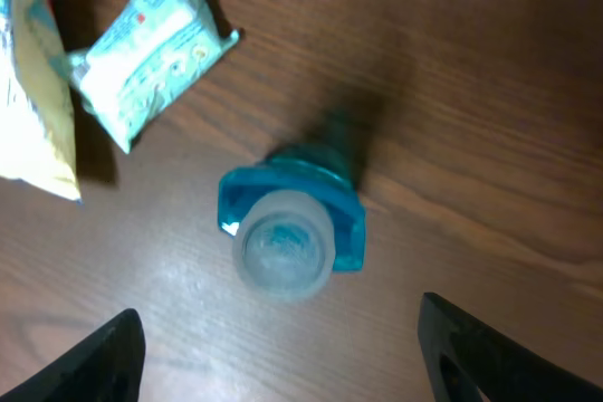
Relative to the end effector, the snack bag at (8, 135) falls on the left.
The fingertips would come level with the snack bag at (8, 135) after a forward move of 167 mm.
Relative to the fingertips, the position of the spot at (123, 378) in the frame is lower.
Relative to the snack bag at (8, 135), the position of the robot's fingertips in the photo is lower.
